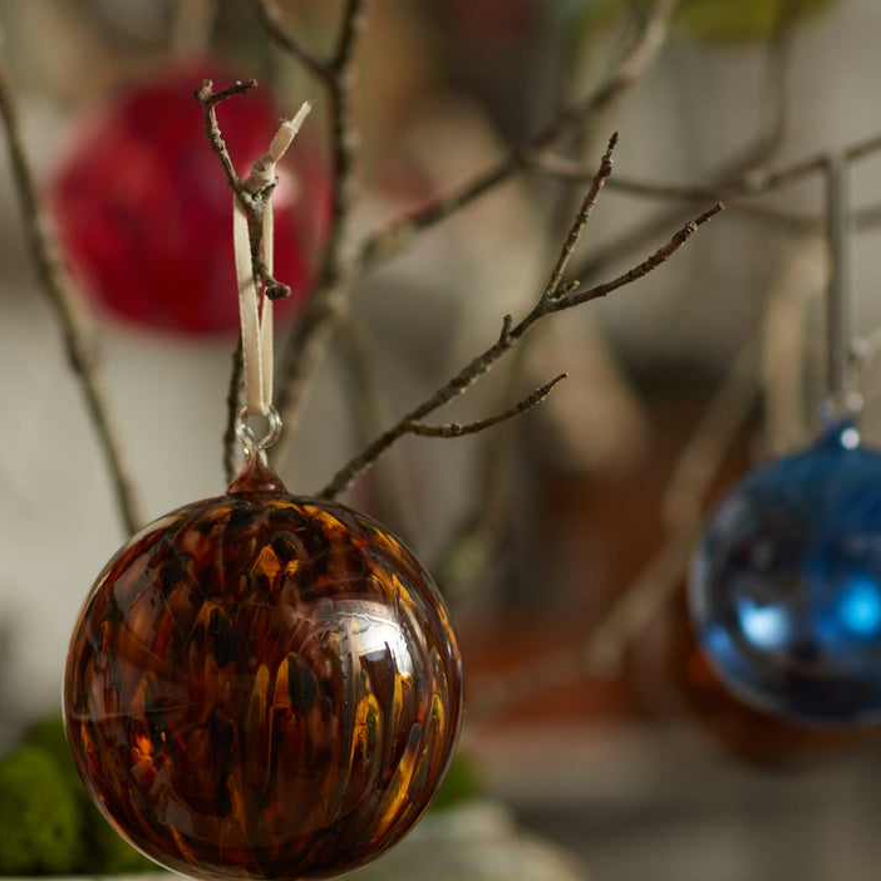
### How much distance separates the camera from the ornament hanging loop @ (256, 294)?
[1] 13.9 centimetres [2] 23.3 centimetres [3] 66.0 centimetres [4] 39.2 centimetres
3

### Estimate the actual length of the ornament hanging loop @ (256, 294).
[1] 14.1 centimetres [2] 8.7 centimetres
2

